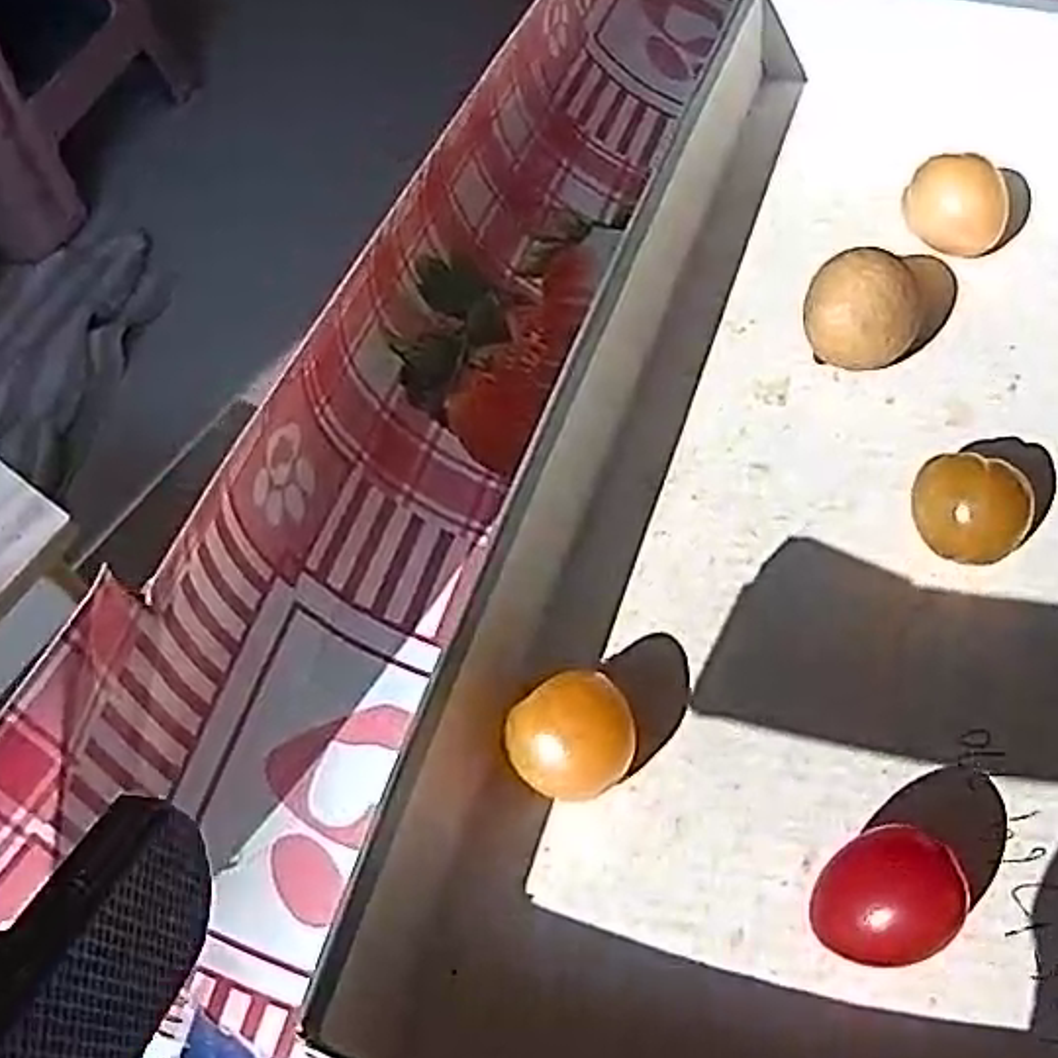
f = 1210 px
For a vector drawn from the yellow-orange tomato at (567, 733) to the red tomato at (892, 894) in image coordinates, does its horizontal component point left or right?
Right
If the picture were gradually cropped from its right side, which of the red tomato at (892, 894) or the yellow-orange tomato at (567, 733) would survive longer?
The yellow-orange tomato
Which of the yellow-orange tomato at (567, 733) or the red tomato at (892, 894) survives longer if the picture is cropped upward from its bottom?
The yellow-orange tomato
In top-left-origin pixel coordinates, is the y of the yellow-orange tomato at (567, 733) minus the y of the red tomato at (892, 894) positive or negative?
Negative
